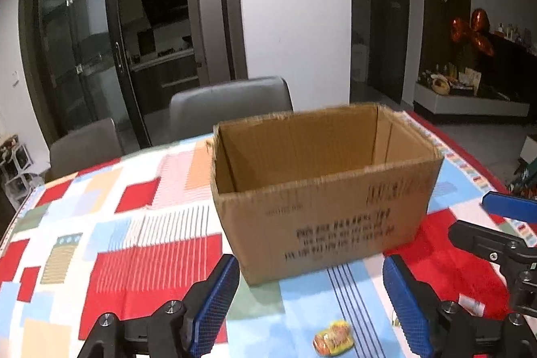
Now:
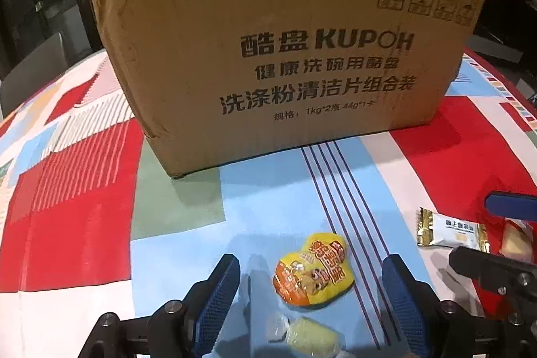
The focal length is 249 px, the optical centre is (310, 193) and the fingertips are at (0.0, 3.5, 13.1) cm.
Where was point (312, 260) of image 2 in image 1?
[332, 333]
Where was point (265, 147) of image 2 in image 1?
[306, 270]
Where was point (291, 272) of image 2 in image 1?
[321, 338]
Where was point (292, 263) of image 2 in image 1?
[322, 335]
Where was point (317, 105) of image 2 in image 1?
[336, 250]
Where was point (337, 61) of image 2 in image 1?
[346, 232]
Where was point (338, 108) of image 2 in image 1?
[348, 249]
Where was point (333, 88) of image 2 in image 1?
[344, 243]
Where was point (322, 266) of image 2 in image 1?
[337, 336]
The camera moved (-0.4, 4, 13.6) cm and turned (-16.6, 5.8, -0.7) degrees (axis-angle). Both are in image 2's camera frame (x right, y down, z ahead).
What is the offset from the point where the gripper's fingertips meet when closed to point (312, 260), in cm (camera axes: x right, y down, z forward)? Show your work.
In image 1: (332, 333)
Lens distortion: too large to triangulate
Depth by eye: about 12.2 cm
Right of the camera = (x - centre x) * depth / focal length = (312 - 310) * 12.2 / 249 = 0.1 cm
Down from the camera = (y - centre y) * depth / focal length = (260 - 193) * 12.2 / 249 = 3.3 cm
Offset = (right, down, depth) - fingertips = (0.1, 3.3, 12.2) - (0.0, 3.5, 13.1) = (0.1, -0.2, -0.9) cm
Is that point where the fingertips would close? yes
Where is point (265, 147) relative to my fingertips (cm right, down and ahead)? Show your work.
In image 1: (306, 270)
Lens distortion: too large to triangulate
Depth by eye: about 17.1 cm
Right of the camera: about -3.2 cm
Down from the camera: about -3.3 cm
Offset = (right, down, depth) - fingertips = (-3.2, -3.3, 17.1) - (0.0, 3.5, 13.1) = (-3.2, -6.8, 4.0) cm
Is that point where the fingertips would close? no
